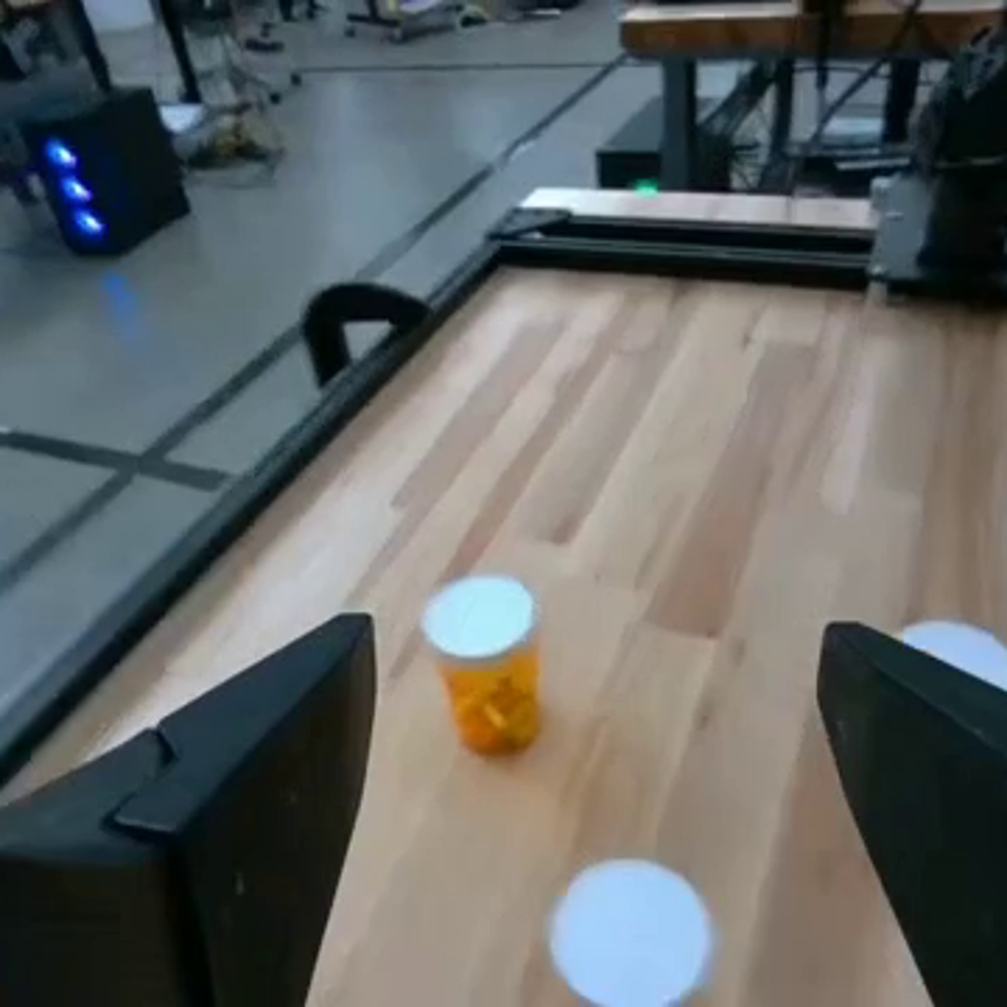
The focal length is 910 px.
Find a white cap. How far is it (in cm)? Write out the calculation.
Location: (630, 938)
Endpoints: (549, 932), (711, 932)
Apparent span = 711 - 549 = 162 px
Actual span ≈ 4.5 cm
Distance = focal length × actual span / apparent span = 910 × 4.5 / 162 = 25.3 cm
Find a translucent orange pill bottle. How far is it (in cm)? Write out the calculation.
Location: (482, 611)
Endpoints: (476, 577), (488, 752)
Apparent span = √((488 - 476)² + (752 - 577)²) = 175 px
Actual span ≈ 7.4 cm
Distance = focal length × actual span / apparent span = 910 × 7.4 / 175 = 38.5 cm
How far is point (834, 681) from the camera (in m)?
0.104
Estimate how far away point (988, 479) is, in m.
0.489
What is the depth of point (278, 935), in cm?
7.6
